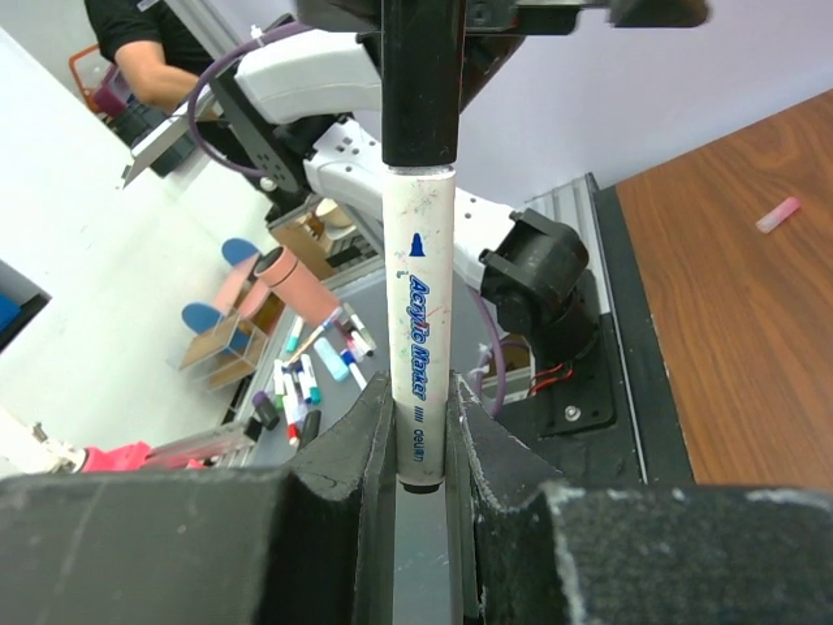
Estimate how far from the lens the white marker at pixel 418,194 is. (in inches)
The depth is 3.5 in.
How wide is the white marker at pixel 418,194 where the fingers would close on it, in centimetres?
roughly 1.2 cm
